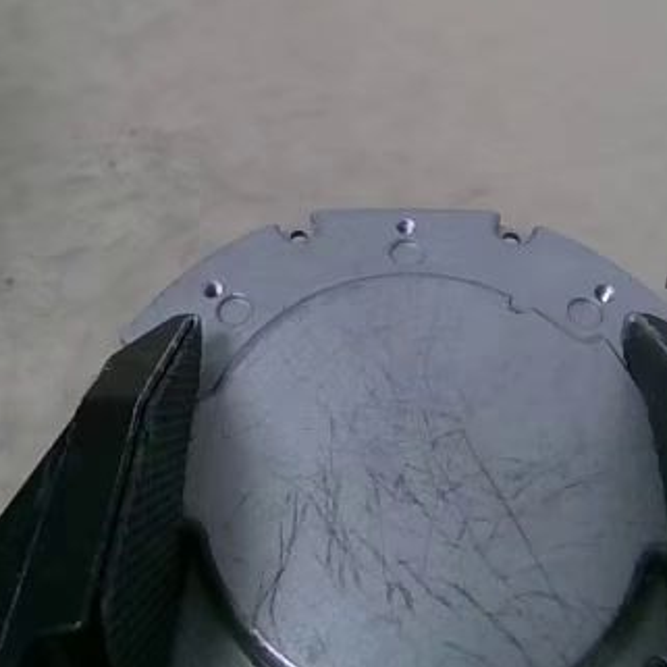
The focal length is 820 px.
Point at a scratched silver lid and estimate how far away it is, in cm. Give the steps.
Pixel: (427, 508)
Edge pixels: (188, 487), (652, 455)
Size in the image = sqrt((652 - 188)^2 + (487 - 455)^2) = 465 px
True size ≈ 5.3 cm
Depth = focal length * true size / size in the image = 820 * 5.3 / 465 = 9.3 cm
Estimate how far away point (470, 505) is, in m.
0.090
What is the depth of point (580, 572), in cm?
8.5
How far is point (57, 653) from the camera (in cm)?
6.1
